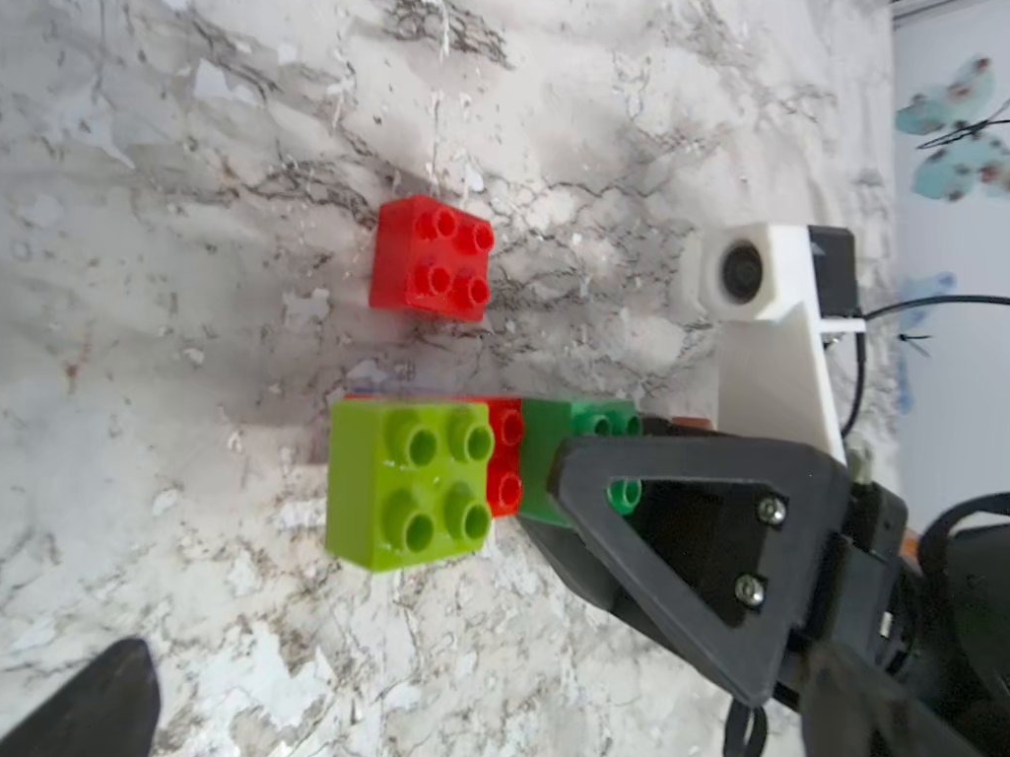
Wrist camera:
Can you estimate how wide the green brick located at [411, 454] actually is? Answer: Roughly 3.6 centimetres
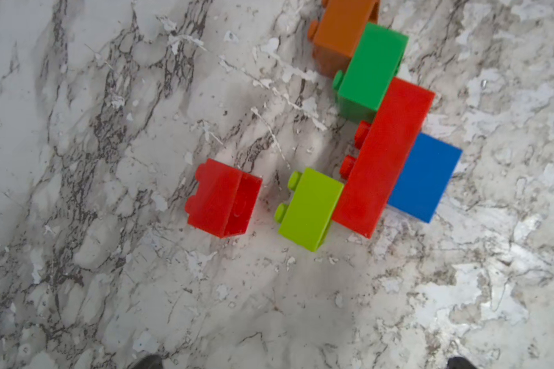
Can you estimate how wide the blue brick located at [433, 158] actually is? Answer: Roughly 1.9 centimetres
